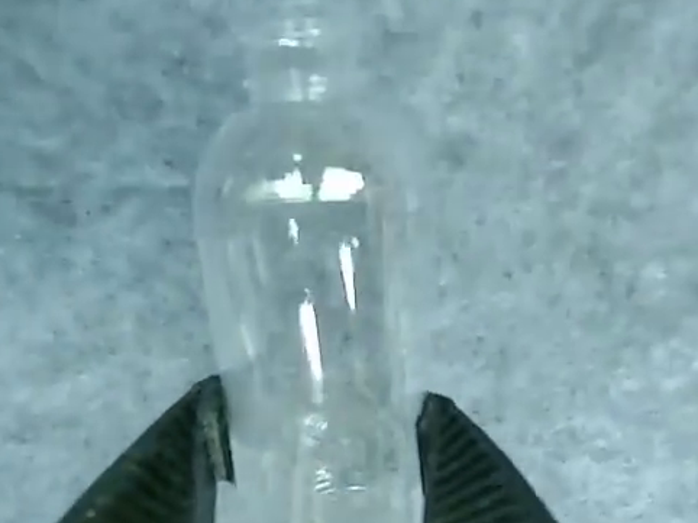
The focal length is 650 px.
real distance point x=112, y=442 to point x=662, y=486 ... 132 mm.
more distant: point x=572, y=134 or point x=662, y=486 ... Point x=662, y=486.
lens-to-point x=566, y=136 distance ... 128 mm.
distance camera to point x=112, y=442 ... 153 mm.
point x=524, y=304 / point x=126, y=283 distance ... 85 mm.
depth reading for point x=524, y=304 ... 140 mm.
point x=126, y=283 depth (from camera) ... 139 mm.
